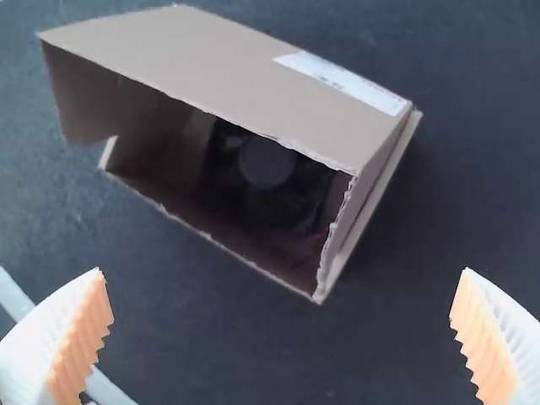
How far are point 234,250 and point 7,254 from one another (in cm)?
31.8

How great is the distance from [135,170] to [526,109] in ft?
1.033

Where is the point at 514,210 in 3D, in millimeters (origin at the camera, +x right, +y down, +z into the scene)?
(188, -2, 323)

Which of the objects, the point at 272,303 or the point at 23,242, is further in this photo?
the point at 23,242

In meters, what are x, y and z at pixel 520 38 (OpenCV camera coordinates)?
(0.205, -0.147, 0.312)

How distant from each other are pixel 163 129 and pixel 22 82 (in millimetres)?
231

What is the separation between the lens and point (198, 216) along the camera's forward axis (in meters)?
0.324

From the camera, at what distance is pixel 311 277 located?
12.33 inches

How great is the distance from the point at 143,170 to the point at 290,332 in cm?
17.5

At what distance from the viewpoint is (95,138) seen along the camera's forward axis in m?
0.270

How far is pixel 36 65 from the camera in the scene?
42.4 centimetres

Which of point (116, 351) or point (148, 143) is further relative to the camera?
point (116, 351)

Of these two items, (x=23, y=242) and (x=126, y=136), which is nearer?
(x=126, y=136)

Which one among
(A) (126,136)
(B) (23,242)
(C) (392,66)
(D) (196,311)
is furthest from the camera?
(B) (23,242)

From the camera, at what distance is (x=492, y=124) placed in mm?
324

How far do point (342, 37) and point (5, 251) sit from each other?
0.417 metres

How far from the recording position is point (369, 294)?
1.154 feet

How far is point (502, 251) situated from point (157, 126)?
28.6cm

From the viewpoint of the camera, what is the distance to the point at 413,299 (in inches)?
13.53

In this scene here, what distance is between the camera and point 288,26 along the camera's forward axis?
1.174 feet

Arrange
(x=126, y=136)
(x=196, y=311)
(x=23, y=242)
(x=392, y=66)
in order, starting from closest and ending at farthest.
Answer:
(x=126, y=136)
(x=392, y=66)
(x=196, y=311)
(x=23, y=242)

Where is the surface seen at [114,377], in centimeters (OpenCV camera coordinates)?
(-16.1, 16.4, 41.0)

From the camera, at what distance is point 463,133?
33.0cm
